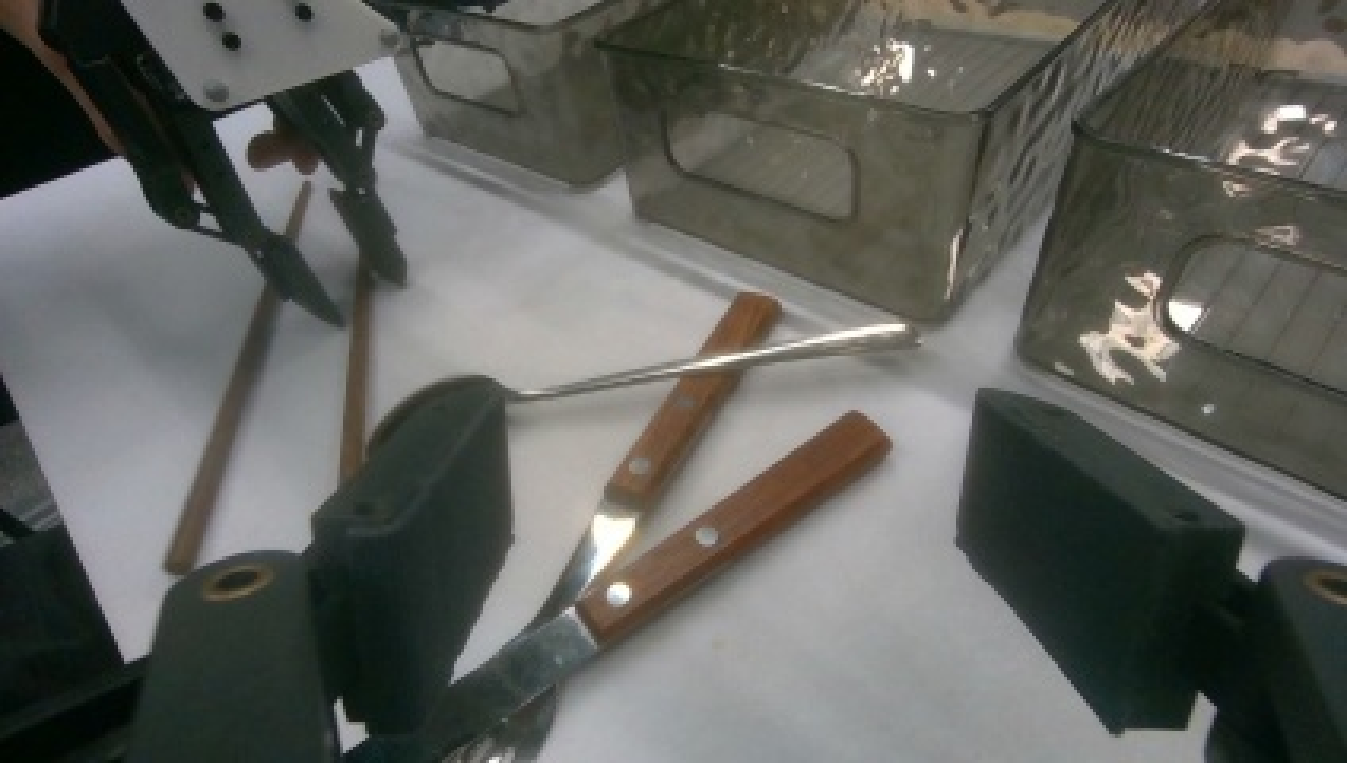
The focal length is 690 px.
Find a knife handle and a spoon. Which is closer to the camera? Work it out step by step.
Knife handle: at (621, 605), depth ≈ 16.7 cm
Spoon: at (878, 338), depth ≈ 22.8 cm
Compare the depths: 16.7 < 22.8
Closer: knife handle
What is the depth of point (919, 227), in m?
0.21
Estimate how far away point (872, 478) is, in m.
0.20
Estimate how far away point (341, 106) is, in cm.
25.5
